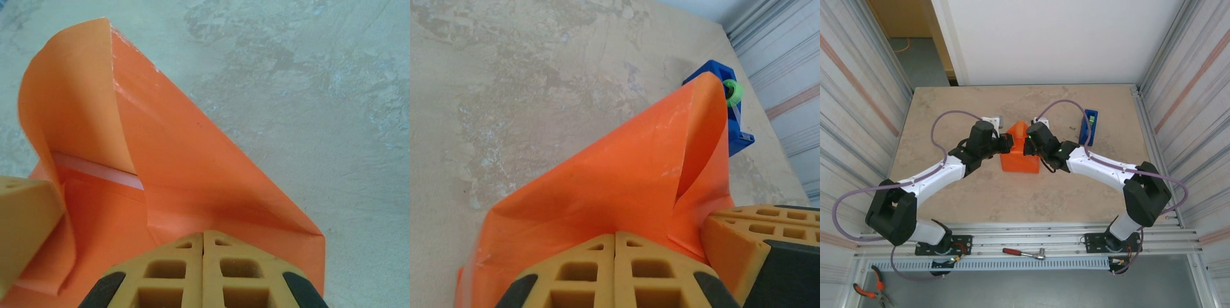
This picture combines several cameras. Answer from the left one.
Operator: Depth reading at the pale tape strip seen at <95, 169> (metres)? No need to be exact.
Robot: 0.13
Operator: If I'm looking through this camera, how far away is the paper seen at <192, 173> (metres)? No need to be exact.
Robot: 0.09
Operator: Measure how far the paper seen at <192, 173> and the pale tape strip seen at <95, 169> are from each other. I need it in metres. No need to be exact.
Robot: 0.06
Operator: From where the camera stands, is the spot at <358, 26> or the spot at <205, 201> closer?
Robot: spot at <205, 201>
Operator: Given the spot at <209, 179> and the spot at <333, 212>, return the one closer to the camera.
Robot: spot at <209, 179>
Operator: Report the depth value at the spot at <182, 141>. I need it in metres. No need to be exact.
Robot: 0.08
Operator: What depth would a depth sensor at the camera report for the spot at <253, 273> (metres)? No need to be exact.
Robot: 0.07
